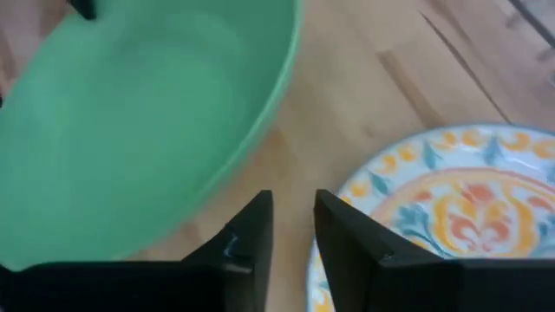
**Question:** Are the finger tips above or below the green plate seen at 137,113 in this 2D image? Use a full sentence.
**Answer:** In the 2D image, the finger tips are below the green plate seen at 137,113.

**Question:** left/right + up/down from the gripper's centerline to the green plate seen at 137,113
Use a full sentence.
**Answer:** To face the green plate seen at 137,113 head-on, the hand should translate 4.6 inches left and 0.3 inches up.

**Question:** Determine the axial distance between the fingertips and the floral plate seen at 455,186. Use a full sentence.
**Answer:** For the fingertips to be even with the floral plate seen at 455,186, the arm must advance 2.3 inches.

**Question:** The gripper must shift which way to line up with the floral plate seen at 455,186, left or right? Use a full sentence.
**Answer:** The floral plate seen at 455,186 is positioned to the gripper's right.

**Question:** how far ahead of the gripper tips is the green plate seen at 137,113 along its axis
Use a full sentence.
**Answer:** The along-axis distance from the fingertips to the green plate seen at 137,113 works out to 4.7 inches.

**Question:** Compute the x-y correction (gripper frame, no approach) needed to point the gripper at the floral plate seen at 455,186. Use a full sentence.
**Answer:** The sideways and vertical offset from the gripper's axis to the floral plate seen at 455,186 is 3.9 inches right and 0.9 inches down.

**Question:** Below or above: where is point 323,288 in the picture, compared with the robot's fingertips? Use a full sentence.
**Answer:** Point 323,288 appears below the robot's fingertips in the picture.

